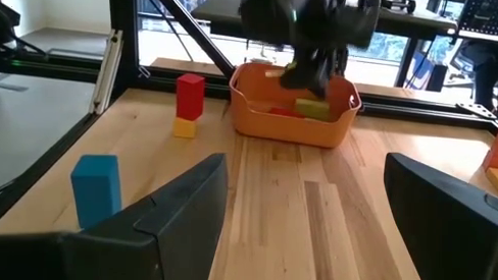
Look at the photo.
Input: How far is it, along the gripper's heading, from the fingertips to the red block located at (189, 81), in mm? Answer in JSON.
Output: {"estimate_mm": 356}
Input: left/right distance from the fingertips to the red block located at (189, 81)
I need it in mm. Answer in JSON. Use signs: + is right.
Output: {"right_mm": -138}
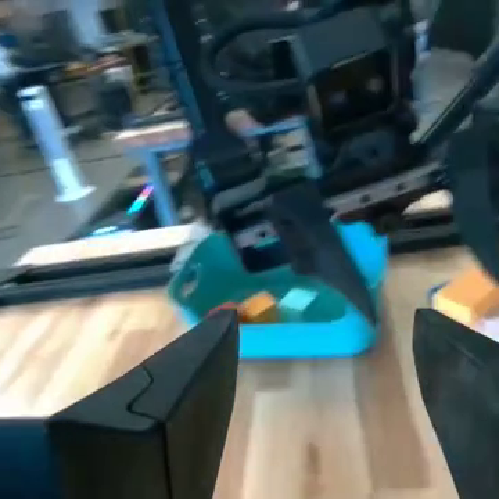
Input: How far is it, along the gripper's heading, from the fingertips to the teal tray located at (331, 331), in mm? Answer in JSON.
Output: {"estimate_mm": 251}
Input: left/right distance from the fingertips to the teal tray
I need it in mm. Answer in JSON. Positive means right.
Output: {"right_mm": 26}
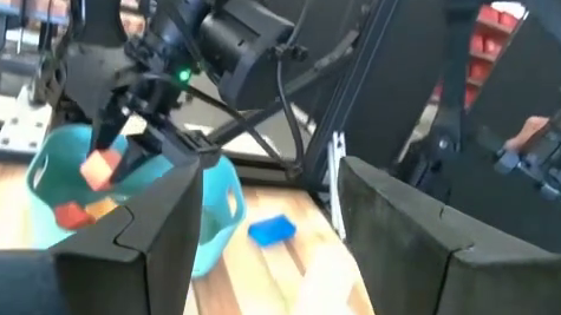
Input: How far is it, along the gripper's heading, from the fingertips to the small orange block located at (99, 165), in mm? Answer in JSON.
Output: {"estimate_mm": 233}
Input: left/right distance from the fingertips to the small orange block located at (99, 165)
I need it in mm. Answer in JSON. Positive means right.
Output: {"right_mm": -147}
